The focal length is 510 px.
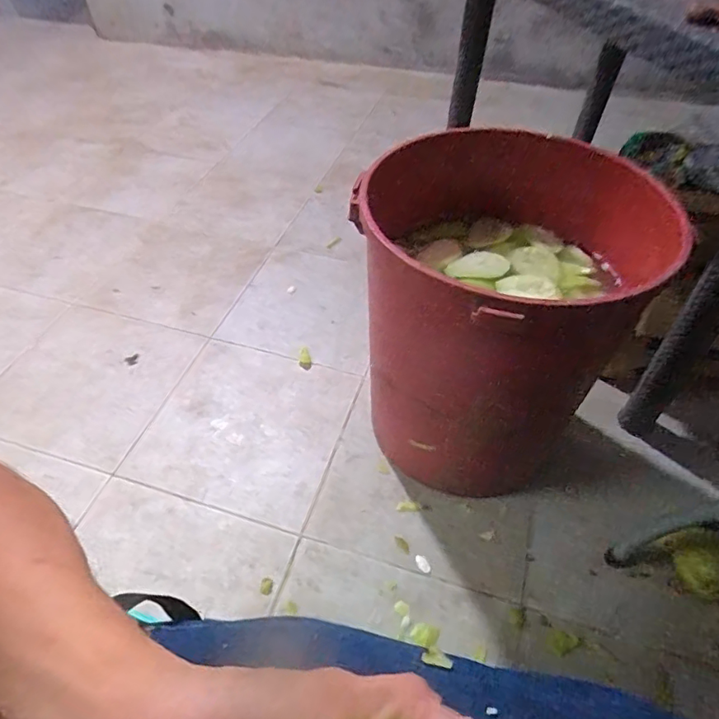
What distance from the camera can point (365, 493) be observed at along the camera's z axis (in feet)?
3.181

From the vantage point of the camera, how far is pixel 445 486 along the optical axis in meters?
0.952

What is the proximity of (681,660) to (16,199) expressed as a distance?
217.2cm

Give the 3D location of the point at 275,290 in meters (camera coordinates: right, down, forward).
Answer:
(-0.221, -0.182, 1.348)

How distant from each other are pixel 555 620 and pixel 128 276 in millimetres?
1284

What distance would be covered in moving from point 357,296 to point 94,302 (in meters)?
0.685

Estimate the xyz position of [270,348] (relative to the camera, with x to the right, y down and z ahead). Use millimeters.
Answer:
(-210, -26, 1200)

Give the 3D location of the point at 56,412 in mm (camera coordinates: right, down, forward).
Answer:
(-665, 117, 1120)

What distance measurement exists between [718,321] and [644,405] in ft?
0.831

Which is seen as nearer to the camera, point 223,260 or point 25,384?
point 25,384

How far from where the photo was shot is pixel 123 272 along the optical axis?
1.405 metres

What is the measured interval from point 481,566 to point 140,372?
0.852 meters

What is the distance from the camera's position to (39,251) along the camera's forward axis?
5.017 ft

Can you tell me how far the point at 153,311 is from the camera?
4.278 ft

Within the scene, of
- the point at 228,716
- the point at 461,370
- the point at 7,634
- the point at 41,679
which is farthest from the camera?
the point at 461,370

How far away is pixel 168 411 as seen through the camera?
3.611 ft

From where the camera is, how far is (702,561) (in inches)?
33.76

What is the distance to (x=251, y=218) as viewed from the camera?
1.634 m

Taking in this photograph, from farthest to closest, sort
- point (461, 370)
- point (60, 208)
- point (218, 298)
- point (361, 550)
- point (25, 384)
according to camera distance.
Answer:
point (60, 208) → point (218, 298) → point (25, 384) → point (361, 550) → point (461, 370)

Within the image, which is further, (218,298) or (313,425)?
(218,298)

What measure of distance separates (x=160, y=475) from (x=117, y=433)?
0.519ft

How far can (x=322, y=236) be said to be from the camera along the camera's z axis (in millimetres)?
1515

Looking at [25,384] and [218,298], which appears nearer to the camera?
[25,384]
